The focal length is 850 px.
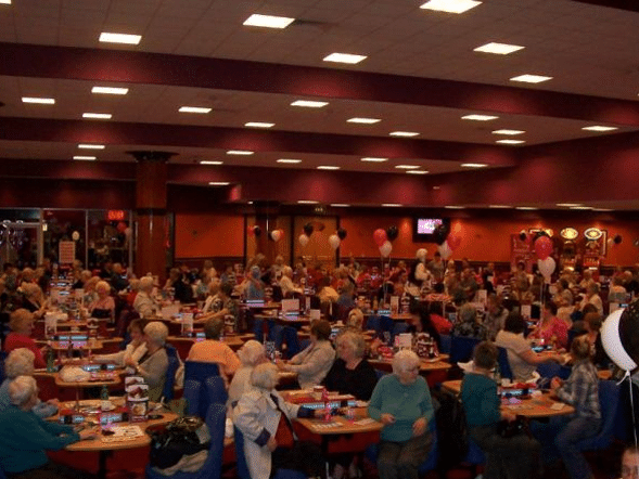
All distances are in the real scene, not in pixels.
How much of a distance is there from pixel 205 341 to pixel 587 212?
66.6 feet

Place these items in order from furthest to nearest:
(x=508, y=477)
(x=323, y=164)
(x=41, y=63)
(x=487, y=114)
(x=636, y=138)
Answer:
(x=323, y=164), (x=636, y=138), (x=487, y=114), (x=41, y=63), (x=508, y=477)

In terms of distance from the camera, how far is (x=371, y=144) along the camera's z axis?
1688cm

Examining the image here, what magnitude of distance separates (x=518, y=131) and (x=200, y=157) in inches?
299

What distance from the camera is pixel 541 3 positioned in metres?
7.38

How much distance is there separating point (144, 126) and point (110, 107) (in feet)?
8.49

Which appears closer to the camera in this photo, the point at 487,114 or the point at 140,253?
the point at 487,114

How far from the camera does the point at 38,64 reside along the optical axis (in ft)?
31.7

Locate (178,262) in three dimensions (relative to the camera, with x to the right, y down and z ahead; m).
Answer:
(-4.55, 0.75, 27.40)

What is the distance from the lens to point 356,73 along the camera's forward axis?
10939 millimetres

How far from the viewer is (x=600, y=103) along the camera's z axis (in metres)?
12.7

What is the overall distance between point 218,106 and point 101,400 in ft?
20.9

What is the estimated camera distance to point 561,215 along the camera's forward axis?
87.9 ft

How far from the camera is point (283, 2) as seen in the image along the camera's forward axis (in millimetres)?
7554

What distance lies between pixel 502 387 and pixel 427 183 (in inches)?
626

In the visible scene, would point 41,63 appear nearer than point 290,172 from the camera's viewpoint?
Yes

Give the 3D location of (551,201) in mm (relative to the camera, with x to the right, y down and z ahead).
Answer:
(4763, -790, 17295)

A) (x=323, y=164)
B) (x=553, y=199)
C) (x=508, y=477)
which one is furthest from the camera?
(x=323, y=164)

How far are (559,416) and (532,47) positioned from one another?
4022mm

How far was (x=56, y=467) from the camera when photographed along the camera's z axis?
5.94 meters

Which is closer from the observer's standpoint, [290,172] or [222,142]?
[222,142]

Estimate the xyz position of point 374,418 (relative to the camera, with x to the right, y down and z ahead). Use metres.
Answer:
(0.42, 1.37, 6.44)

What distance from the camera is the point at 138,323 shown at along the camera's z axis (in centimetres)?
853
